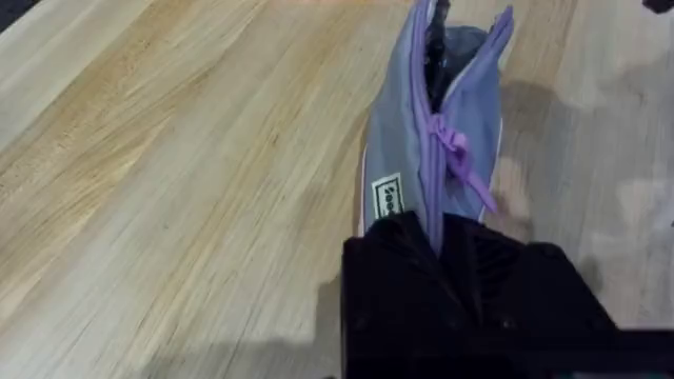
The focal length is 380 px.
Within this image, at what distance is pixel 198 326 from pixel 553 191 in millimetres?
275

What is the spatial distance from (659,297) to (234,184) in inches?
12.24

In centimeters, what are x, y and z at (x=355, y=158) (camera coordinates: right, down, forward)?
(1.7, -2.7, 29.9)

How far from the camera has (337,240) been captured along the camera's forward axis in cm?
27.0

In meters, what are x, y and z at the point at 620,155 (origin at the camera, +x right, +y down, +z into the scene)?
(0.236, -0.031, 0.316)

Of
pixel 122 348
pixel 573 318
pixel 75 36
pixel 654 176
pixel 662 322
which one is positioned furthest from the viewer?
pixel 75 36

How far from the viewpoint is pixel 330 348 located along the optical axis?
240 mm

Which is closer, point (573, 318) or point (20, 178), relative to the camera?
point (573, 318)

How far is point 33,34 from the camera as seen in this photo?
0.333m

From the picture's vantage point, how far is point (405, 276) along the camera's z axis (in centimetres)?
12.9

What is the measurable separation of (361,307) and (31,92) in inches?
13.26

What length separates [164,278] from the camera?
0.827ft

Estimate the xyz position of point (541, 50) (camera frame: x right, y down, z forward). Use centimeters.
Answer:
(19.6, -13.5, 36.2)

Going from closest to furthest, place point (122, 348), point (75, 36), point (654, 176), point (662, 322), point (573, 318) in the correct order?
point (573, 318), point (122, 348), point (662, 322), point (654, 176), point (75, 36)

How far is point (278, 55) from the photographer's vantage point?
1.114 feet

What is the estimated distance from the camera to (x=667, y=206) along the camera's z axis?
297mm

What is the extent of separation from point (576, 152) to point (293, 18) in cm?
27.5

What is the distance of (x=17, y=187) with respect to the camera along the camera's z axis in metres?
0.272

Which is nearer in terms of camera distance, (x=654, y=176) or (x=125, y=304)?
(x=125, y=304)

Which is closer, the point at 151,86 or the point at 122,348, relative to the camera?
the point at 122,348

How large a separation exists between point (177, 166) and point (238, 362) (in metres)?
0.147

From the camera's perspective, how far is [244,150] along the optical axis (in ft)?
0.974

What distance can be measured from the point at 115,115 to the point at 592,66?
42.0cm
